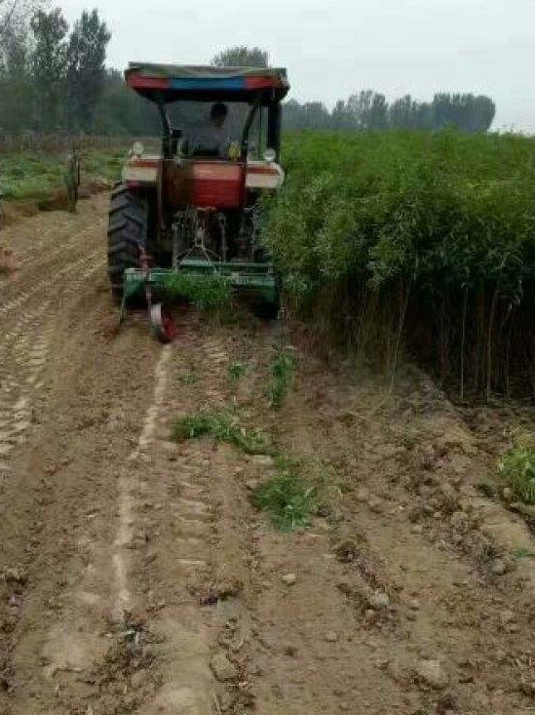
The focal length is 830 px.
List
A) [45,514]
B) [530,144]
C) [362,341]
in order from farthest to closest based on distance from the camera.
[530,144] → [362,341] → [45,514]

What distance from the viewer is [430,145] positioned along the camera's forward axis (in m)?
7.78

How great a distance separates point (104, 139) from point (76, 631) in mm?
34195

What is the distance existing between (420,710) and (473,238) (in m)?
3.05

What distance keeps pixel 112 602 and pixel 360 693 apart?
1042mm

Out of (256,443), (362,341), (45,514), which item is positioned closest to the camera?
(45,514)

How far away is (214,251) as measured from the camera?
26.5ft

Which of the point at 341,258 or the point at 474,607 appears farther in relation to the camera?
the point at 341,258

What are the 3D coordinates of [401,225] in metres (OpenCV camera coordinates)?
(0.80, -0.78, 5.03)

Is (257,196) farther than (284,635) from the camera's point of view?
Yes

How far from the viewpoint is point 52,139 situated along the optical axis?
97.9 feet

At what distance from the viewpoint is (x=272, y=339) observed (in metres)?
6.84

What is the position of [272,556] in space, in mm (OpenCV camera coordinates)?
(21, 880, 3623)

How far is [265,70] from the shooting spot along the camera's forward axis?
287 inches

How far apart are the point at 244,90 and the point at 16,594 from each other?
533 cm

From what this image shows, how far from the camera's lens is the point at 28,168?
20523 mm

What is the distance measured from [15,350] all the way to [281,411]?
2.46 metres

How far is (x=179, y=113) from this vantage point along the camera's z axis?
7.93 m

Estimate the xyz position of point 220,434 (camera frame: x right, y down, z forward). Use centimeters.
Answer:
(-27, 45, 477)

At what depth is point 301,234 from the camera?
19.1 feet

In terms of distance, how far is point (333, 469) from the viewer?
180 inches

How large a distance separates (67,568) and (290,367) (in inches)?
101

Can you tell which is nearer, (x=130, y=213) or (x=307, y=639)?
(x=307, y=639)
